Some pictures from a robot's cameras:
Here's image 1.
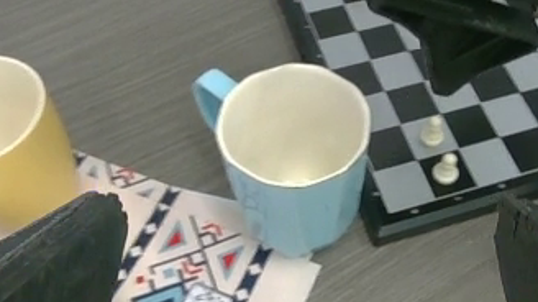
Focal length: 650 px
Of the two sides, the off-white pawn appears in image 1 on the right.
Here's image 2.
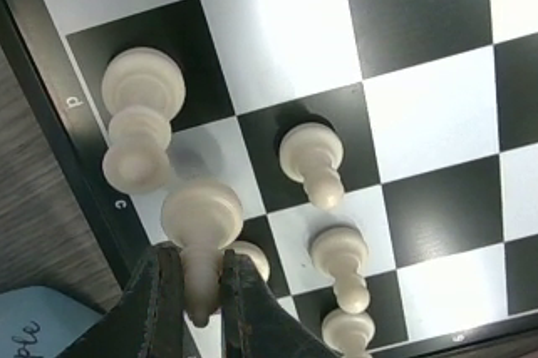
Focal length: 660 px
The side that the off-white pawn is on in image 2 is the left.
